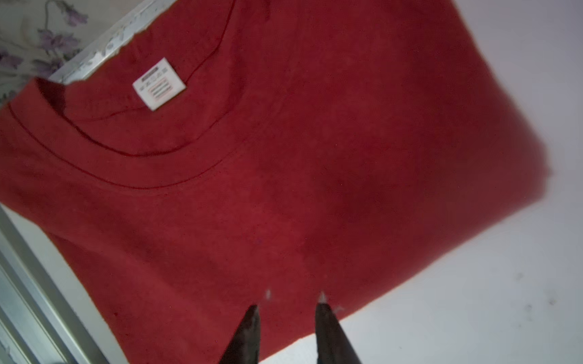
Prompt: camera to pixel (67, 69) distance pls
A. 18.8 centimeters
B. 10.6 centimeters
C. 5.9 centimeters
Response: A

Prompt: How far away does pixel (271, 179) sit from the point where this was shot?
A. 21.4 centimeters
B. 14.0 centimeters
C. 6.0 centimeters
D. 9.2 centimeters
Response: B

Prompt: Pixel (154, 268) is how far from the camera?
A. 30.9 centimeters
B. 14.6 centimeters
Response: B

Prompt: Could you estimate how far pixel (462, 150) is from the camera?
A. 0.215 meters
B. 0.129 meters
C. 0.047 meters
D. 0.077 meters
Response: B

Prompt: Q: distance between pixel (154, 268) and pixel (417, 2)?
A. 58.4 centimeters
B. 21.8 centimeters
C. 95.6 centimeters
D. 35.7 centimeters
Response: B

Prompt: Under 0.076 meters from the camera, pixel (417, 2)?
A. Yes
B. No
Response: B

